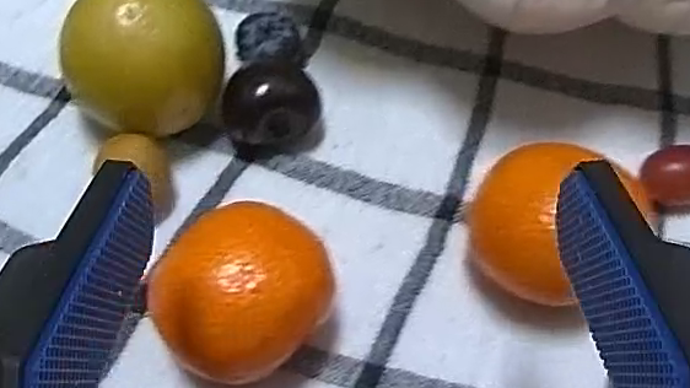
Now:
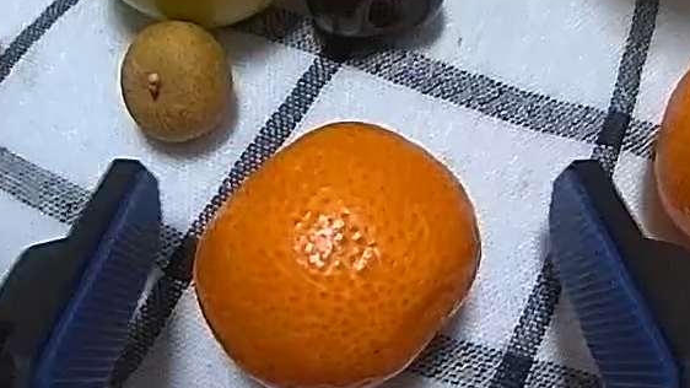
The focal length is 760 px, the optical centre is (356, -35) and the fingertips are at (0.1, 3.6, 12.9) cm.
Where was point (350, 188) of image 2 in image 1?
[248, 241]
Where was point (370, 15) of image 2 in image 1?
[268, 128]
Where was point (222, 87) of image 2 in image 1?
[165, 181]
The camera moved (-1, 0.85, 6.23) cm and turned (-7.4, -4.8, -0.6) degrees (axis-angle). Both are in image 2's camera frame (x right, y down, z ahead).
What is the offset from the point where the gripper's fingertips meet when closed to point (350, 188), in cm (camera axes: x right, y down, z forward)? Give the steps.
In image 1: (248, 241)
Lens distortion: too large to triangulate
Estimated depth ≈ 9.9 cm
Right of the camera = (x - centre x) * depth / focal length = (350 - 356) * 9.9 / 760 = -0.1 cm
Down from the camera = (y - centre y) * depth / focal length = (188 - (-35)) * 9.9 / 760 = 2.9 cm
From the fingertips = (right, down, depth) - fingertips = (-0.1, 2.9, 9.9) - (0.1, 3.6, 12.9) = (-0.2, -0.7, -3.0) cm
Would closing now pinch that exact spot? maybe
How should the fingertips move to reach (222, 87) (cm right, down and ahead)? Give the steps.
In image 1: (165, 181)
Lens distortion: too large to triangulate
Estimated depth ≈ 13.8 cm
Right of the camera = (x - centre x) * depth / focal length = (222 - 356) * 13.8 / 760 = -2.4 cm
Down from the camera = (y - centre y) * depth / focal length = (87 - (-35)) * 13.8 / 760 = 2.2 cm
From the fingertips = (right, down, depth) - fingertips = (-2.4, 2.2, 13.8) - (0.1, 3.6, 12.9) = (-2.5, -1.4, 0.9) cm
Would closing now pinch that exact spot? maybe
